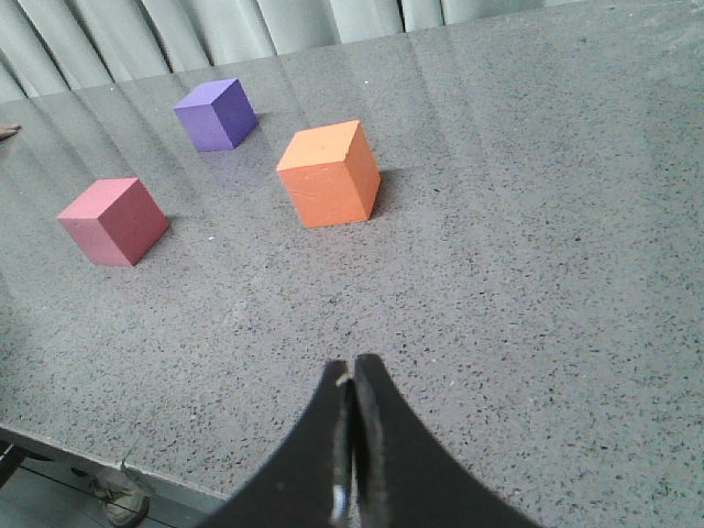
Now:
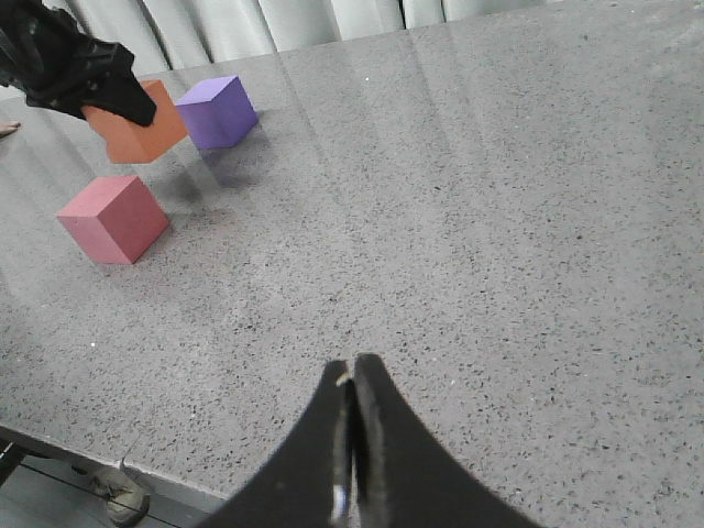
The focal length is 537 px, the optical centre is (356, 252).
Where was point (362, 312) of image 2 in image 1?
[362, 314]
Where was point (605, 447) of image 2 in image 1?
[603, 447]
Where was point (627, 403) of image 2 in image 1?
[625, 403]
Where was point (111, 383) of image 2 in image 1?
[112, 384]
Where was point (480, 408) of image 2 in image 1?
[479, 409]
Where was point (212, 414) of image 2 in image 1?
[213, 415]
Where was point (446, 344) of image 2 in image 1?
[445, 346]
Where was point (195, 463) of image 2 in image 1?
[195, 464]
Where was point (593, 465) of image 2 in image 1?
[591, 466]
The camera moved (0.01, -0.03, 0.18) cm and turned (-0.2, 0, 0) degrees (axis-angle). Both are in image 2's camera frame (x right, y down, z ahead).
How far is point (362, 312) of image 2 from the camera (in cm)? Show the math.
Match in image 1: (362, 314)
Lens distortion: small
Corrected for the turn = (362, 314) rotated by (0.2, 0, 0) degrees = (362, 312)
Parallax in x = 362 - 362 = 0 px, too small to triangulate
Depth ~ 35.5 cm
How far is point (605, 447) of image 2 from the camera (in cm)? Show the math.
Match in image 1: (603, 447)
Lens distortion: small
Corrected for the turn = (603, 447) rotated by (0.2, 0, 0) degrees = (603, 445)
Parallax in x = 603 - 605 = -2 px, too small to triangulate
Depth ~ 23.7 cm
